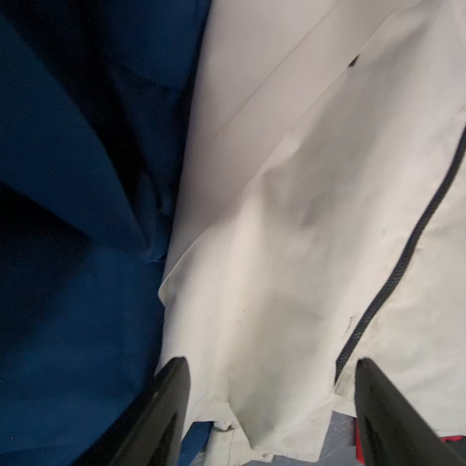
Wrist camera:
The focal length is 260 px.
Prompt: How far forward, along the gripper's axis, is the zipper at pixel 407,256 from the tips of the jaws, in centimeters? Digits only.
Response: 10.7

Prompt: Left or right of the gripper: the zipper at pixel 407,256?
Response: right

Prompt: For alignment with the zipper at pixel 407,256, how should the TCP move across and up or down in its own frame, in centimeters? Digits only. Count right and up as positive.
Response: [10.6, -2.2]

